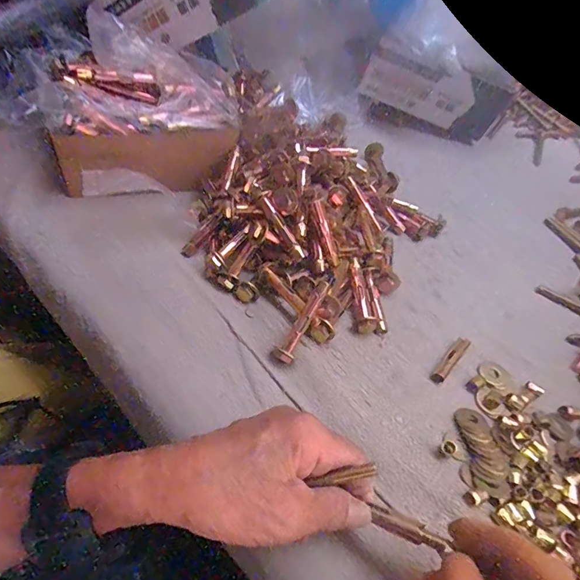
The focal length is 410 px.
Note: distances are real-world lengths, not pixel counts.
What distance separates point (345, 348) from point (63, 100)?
28.3 centimetres

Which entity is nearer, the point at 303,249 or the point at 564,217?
the point at 303,249

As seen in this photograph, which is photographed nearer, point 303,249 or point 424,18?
point 303,249

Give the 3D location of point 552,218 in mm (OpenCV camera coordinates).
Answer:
(276, -73, 459)

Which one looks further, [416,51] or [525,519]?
[416,51]

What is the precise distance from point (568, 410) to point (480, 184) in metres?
0.27

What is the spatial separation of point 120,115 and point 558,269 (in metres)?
0.41

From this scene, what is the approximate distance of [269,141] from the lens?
0.38m

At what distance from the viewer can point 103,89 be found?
313 millimetres

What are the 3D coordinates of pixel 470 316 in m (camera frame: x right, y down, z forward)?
(0.155, 0.025, 0.362)

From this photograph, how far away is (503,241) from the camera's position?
428 mm

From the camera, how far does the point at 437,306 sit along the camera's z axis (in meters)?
0.36

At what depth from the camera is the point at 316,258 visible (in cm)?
33.6

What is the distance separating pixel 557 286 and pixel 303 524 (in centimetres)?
34.1

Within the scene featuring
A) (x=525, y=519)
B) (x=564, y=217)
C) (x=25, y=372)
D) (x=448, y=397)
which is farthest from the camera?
(x=564, y=217)

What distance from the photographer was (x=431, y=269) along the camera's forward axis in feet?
1.27

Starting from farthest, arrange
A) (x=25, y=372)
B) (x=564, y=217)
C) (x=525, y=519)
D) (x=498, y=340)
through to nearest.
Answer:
(x=564, y=217) > (x=25, y=372) > (x=498, y=340) > (x=525, y=519)

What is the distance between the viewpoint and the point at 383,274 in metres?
0.35

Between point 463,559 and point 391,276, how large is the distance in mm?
215

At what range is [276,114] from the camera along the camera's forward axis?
1.373 ft

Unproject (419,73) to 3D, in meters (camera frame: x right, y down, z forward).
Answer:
(0.136, -0.228, 0.464)

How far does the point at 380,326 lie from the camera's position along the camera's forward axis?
1.067 feet

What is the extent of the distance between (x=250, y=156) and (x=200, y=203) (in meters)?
0.06
